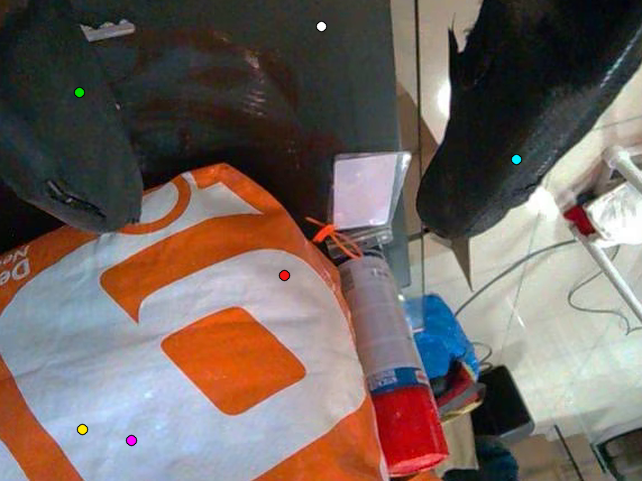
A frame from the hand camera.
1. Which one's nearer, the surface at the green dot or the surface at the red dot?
The surface at the green dot.
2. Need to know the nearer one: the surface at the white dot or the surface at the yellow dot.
The surface at the yellow dot.
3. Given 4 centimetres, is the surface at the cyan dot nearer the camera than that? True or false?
False.
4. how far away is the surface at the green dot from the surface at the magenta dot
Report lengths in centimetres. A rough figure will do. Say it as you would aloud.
Twenty centimetres.
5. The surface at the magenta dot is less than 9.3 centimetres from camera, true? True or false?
False.
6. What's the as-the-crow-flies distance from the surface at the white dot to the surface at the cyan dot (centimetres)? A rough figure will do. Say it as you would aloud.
Twenty-four centimetres.
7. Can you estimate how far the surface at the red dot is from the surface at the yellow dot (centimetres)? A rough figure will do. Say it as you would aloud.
Fourteen centimetres.
